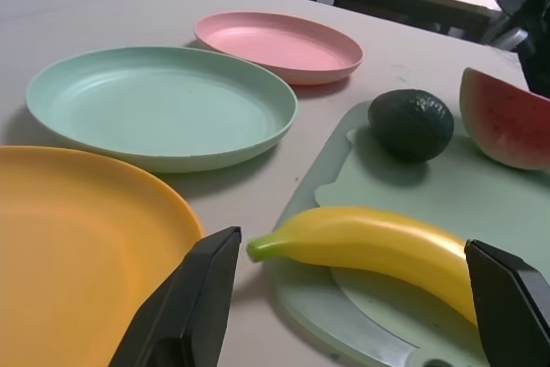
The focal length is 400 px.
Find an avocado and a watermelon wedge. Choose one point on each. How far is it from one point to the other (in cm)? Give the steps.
Avocado: at (411, 123), depth: about 29.1 cm
Watermelon wedge: at (526, 131), depth: about 31.6 cm
Difference in the image plane: about 9.7 cm
Depth difference = 31.6 - 29.1 = 2.5 cm
Total distance = sqrt(difference in the image plane^2 + depth difference^2) = sqrt(9.7^2 + 2.5^2) = 10.0 cm
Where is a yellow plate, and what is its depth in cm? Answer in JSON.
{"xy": [93, 230], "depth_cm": 21.2}
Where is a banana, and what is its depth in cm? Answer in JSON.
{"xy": [397, 245], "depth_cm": 19.8}
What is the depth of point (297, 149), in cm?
31.5
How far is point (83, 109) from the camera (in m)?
0.29
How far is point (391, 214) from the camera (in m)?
0.21
